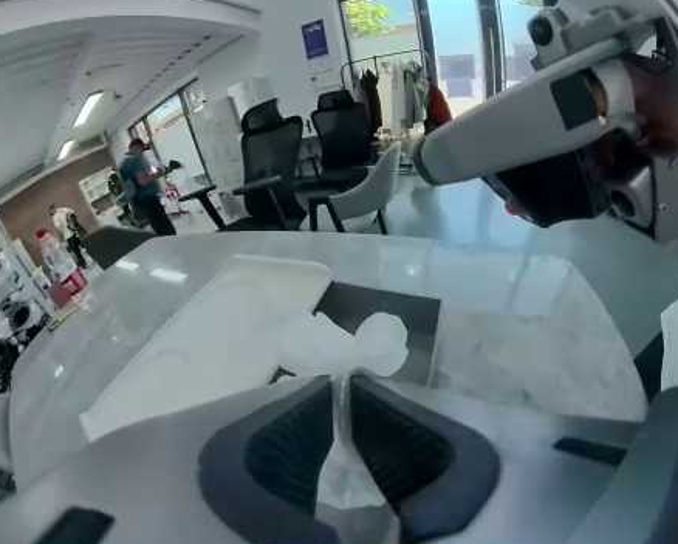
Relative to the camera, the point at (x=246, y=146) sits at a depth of 130.8 centimetres.
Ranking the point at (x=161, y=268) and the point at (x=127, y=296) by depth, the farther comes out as the point at (x=161, y=268).
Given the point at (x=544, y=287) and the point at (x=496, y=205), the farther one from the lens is the point at (x=496, y=205).
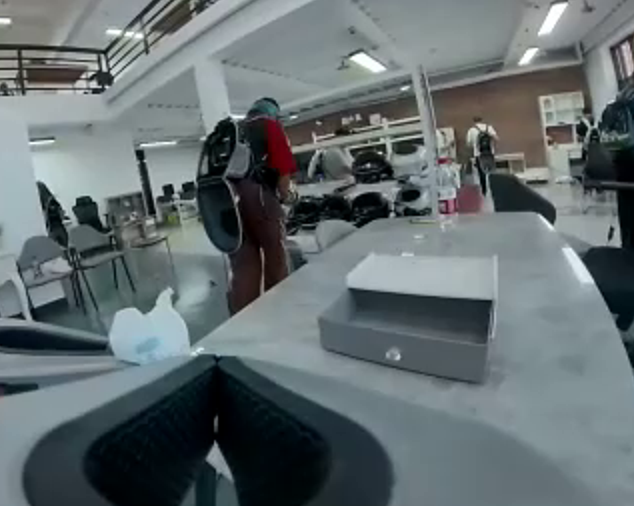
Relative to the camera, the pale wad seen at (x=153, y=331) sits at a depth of 13.6 centimetres.
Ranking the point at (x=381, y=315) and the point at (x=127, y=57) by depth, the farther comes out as the point at (x=127, y=57).
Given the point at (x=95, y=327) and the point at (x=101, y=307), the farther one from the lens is the point at (x=101, y=307).
